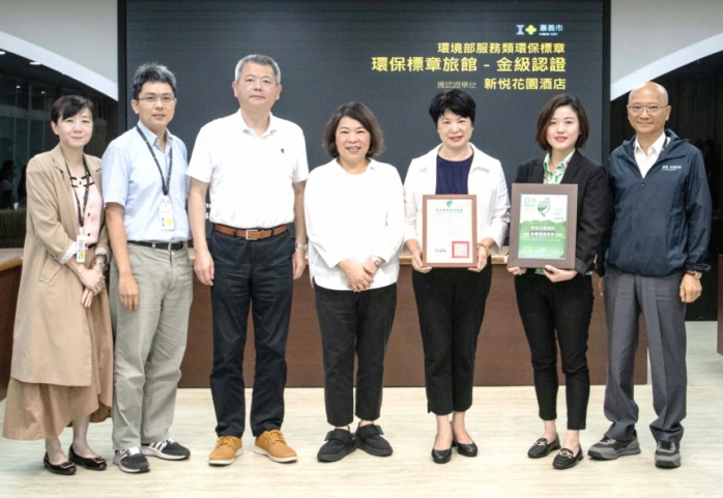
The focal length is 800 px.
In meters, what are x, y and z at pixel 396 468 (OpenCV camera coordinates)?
(0.14, 0.90, 3.24)

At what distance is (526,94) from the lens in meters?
5.79

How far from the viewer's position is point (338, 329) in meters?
3.27

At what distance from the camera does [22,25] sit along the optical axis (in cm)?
587

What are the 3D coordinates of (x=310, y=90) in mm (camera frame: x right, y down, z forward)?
(-371, -1145, 5770)

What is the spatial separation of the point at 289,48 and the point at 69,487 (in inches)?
143

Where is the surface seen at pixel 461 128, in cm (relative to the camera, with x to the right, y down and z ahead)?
(39, -47, 312)

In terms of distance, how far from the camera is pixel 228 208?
10.4ft

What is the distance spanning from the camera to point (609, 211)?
328cm

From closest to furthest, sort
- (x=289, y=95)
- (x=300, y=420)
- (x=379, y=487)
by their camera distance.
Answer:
(x=379, y=487) < (x=300, y=420) < (x=289, y=95)

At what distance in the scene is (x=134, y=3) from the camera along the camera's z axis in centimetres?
573

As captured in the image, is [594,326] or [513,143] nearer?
[594,326]

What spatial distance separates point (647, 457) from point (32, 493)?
8.12 ft

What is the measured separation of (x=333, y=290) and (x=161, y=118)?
0.97 metres

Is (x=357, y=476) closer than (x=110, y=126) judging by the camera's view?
Yes

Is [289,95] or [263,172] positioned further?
[289,95]

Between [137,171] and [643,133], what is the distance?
2029 mm

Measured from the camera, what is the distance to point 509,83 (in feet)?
19.0

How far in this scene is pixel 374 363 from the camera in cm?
332

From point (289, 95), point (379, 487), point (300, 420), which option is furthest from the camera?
point (289, 95)

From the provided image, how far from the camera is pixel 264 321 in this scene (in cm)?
329

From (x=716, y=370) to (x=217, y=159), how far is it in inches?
141

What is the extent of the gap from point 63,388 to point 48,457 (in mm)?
326
